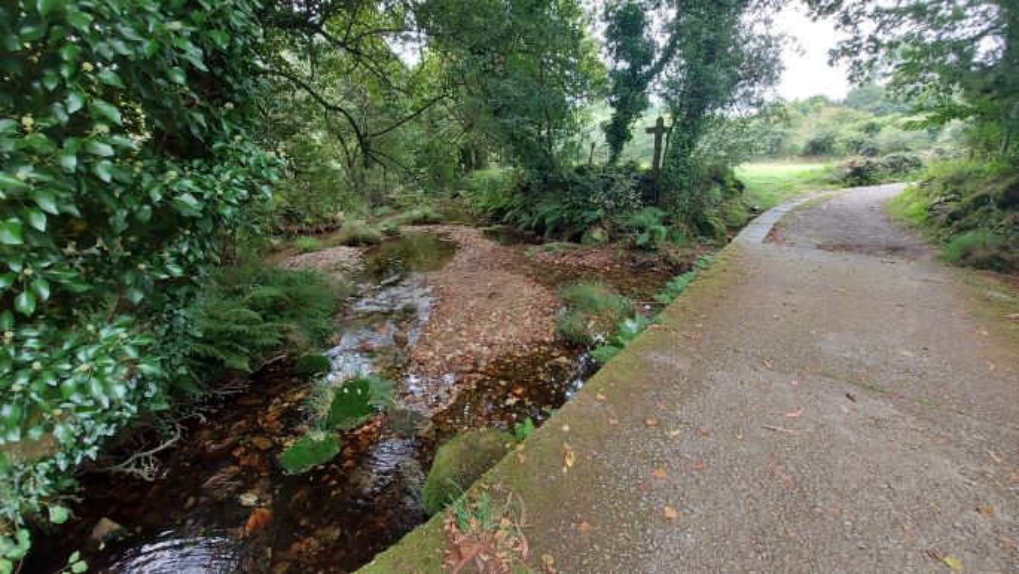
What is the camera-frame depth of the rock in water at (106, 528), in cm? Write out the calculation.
Opposite edges: (90, 539), (118, 523)
Physical span parallel to the image plane ≈ 21.5 cm
Apparent span = √((118 − 90)² + (539 − 523)²) = 32 px
Focal length ≈ 420 px
Distance = focal length × physical span ÷ apparent span = 420 × 21.5 ÷ 32 = 282.2 cm
